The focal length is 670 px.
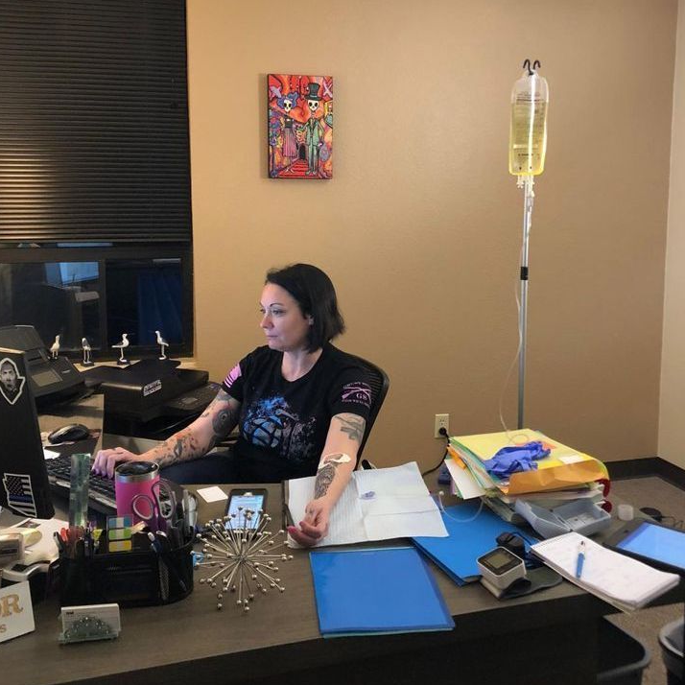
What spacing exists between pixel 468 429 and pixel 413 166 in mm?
1333

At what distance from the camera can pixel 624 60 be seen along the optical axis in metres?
3.33

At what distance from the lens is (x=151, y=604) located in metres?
1.09

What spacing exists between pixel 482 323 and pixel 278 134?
1.34 meters

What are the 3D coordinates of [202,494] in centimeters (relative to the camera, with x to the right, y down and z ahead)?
(-32, 35, 154)

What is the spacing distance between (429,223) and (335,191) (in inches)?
19.1

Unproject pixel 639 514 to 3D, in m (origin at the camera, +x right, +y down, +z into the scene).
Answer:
(0.64, 0.37, 1.45)

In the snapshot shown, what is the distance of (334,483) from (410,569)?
1.13 ft

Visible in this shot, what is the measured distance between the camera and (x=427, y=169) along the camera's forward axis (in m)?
3.19

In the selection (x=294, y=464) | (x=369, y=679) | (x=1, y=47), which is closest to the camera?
(x=369, y=679)

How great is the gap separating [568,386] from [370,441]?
1087 millimetres

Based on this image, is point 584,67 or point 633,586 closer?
point 633,586

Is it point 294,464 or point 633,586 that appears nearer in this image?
point 633,586

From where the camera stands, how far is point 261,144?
302cm

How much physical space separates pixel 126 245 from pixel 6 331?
82 centimetres

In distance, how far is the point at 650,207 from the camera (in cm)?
347

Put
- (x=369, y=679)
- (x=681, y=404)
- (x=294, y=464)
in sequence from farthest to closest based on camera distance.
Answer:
1. (x=681, y=404)
2. (x=294, y=464)
3. (x=369, y=679)

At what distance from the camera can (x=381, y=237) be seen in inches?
125

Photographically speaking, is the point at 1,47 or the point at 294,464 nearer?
the point at 294,464

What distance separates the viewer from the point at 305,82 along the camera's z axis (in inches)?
118

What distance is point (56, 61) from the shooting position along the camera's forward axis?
2860 millimetres

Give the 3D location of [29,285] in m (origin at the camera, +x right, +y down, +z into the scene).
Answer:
(-1.41, -0.26, 3.01)

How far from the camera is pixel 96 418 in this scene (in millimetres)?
2196
